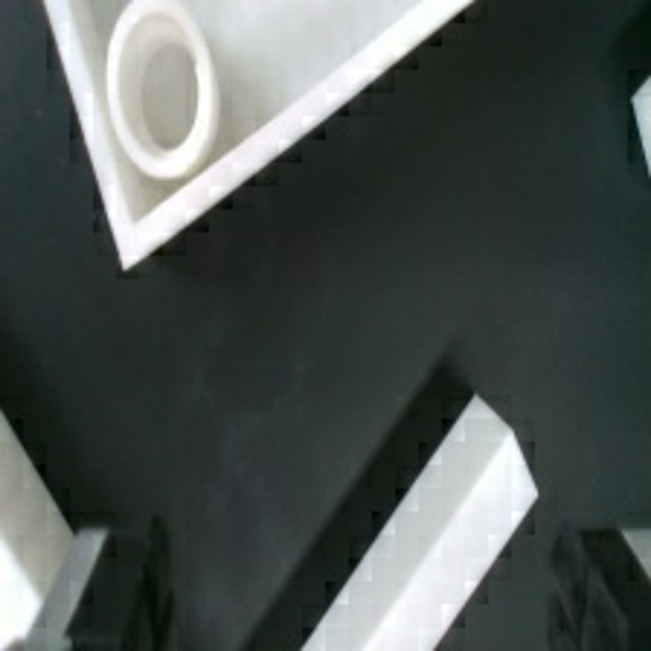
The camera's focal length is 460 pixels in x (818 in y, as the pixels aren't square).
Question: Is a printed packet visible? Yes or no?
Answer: No.

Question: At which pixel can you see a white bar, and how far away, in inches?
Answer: (x=480, y=501), 7.1 in

